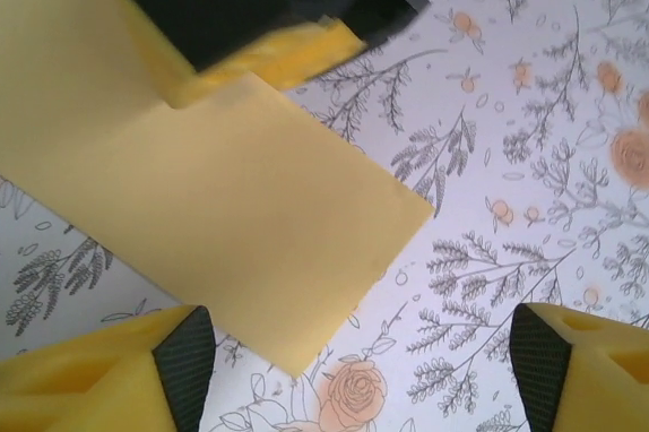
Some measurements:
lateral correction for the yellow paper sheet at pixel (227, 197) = left
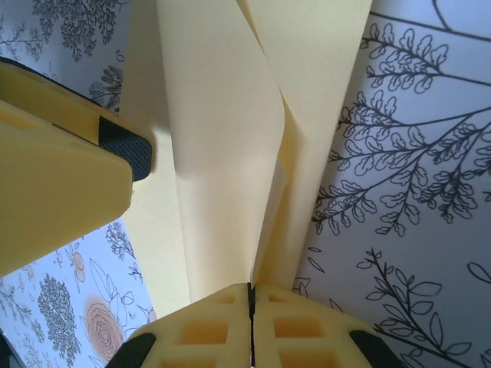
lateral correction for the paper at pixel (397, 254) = right
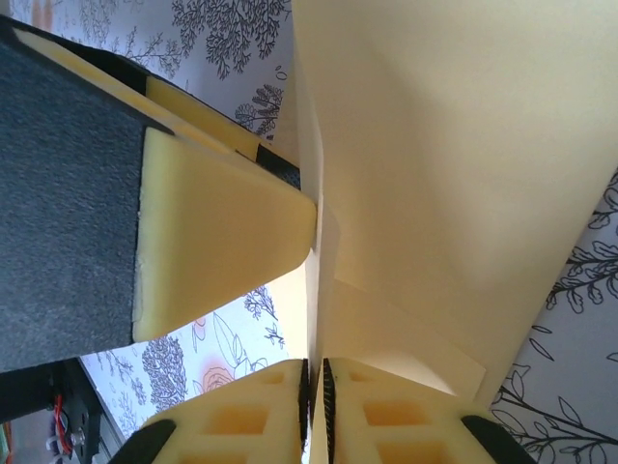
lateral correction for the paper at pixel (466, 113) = right
